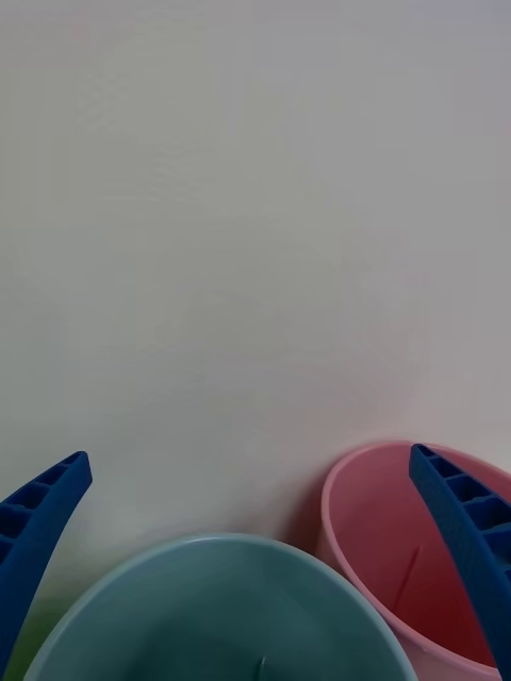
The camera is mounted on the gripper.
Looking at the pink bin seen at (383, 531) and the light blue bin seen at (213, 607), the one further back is the pink bin.
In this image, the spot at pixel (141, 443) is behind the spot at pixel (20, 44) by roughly 8.2 cm.
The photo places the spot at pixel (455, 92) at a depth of 21.8 cm.
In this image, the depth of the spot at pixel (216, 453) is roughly 23.9 cm.
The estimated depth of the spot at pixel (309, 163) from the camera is 19.1 cm.
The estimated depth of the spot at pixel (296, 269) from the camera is 21.3 cm.
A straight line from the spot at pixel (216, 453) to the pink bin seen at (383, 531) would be 19.2 cm long.
